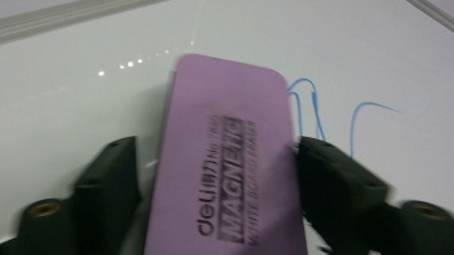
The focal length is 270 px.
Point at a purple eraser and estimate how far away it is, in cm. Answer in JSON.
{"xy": [225, 249], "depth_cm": 7.4}
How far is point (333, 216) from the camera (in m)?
0.072
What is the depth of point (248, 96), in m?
0.100
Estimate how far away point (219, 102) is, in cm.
9.6
